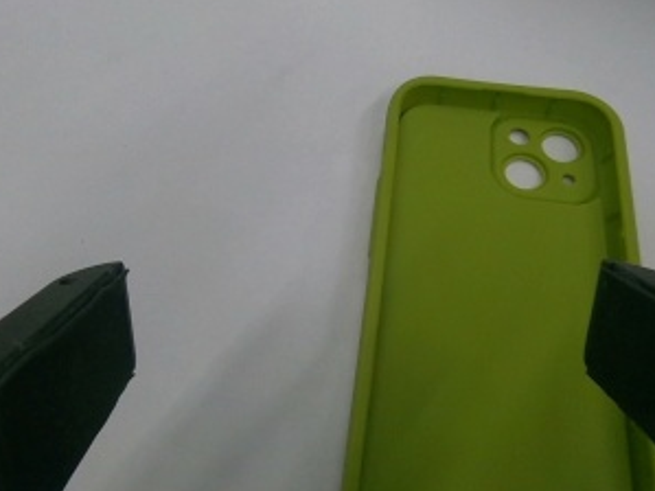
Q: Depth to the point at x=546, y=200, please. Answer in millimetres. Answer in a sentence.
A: The point at x=546, y=200 appears at a camera distance of 156 mm.
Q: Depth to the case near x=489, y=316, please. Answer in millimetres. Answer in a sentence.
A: The case near x=489, y=316 appears at a camera distance of 140 mm.
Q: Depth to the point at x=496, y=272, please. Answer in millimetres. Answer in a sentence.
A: The point at x=496, y=272 appears at a camera distance of 146 mm.
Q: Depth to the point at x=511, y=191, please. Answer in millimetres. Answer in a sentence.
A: The point at x=511, y=191 appears at a camera distance of 158 mm.
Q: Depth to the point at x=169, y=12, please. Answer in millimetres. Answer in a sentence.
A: The point at x=169, y=12 appears at a camera distance of 197 mm.
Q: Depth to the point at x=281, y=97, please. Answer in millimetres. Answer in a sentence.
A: The point at x=281, y=97 appears at a camera distance of 178 mm.
